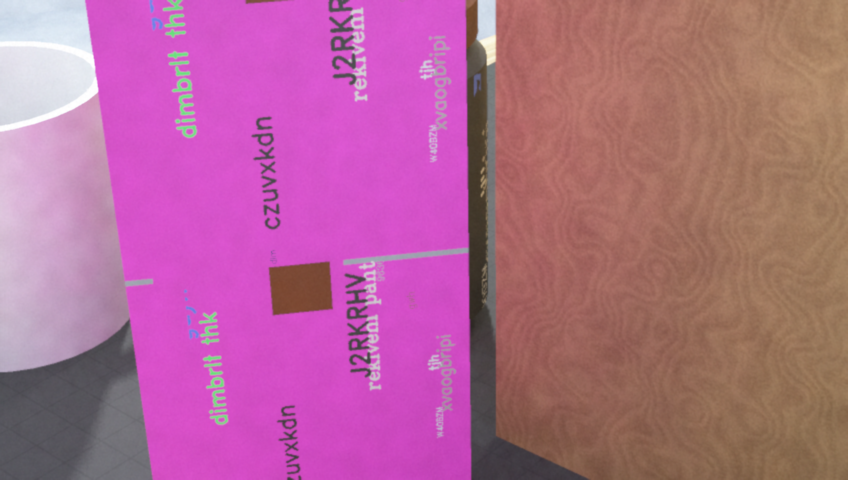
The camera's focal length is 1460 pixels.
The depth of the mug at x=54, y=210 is 40.7 cm.
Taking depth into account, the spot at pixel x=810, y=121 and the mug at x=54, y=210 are 21.5 cm apart.
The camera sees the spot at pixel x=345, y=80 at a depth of 26.0 cm.
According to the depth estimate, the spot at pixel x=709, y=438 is 34.0 cm from the camera.
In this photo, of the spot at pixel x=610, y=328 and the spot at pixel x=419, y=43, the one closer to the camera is the spot at pixel x=419, y=43.
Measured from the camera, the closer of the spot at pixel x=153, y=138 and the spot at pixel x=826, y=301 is the spot at pixel x=153, y=138.
